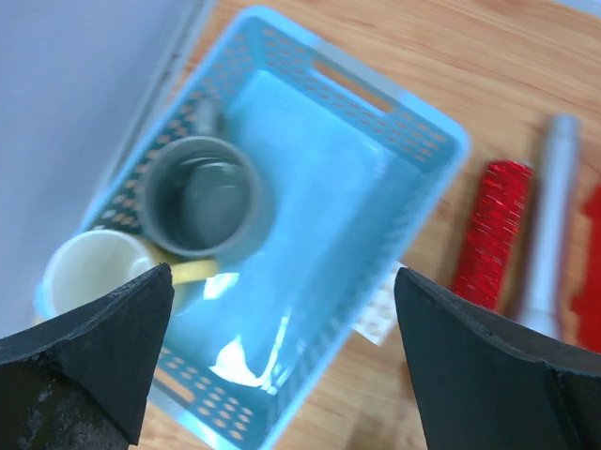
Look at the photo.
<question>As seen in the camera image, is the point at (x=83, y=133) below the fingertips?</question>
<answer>No.</answer>
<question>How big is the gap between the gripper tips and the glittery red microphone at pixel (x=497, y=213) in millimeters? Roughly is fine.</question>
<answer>I'd put it at 267 mm.</answer>
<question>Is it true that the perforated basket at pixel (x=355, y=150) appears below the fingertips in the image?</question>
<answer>No.</answer>
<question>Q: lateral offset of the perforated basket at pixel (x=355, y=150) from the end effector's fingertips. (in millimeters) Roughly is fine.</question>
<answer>It comes to 66 mm right.</answer>
